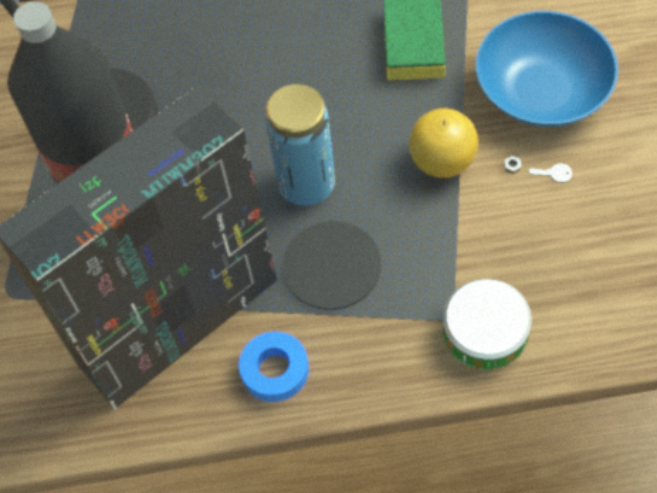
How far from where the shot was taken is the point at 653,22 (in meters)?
1.324

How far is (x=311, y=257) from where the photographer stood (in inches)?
47.13

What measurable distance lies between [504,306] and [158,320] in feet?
1.075

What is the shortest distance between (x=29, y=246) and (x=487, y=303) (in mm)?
440

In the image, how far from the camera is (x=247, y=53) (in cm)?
133.7

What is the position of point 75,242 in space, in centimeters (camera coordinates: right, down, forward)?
(-19.5, -0.3, 91.7)

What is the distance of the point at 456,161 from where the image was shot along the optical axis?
46.95 inches

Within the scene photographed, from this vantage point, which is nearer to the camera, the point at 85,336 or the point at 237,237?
the point at 85,336

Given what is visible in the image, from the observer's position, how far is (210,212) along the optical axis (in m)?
1.011

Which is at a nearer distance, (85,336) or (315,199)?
(85,336)

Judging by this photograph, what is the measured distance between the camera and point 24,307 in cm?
119.6

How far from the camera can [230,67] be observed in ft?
4.357

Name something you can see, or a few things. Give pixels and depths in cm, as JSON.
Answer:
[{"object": "coaster", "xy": [331, 264], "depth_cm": 119.2}, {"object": "bowl", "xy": [547, 68], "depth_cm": 129.6}, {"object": "can", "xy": [486, 324], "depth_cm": 111.4}, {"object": "sponge", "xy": [415, 37], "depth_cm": 129.7}]

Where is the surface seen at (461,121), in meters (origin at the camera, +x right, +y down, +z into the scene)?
(0.137, -0.128, 1.198)

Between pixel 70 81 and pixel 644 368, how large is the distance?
0.595m

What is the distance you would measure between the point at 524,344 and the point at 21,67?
52.1cm

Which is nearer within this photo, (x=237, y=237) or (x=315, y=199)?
(x=237, y=237)

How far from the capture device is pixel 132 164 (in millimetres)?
949
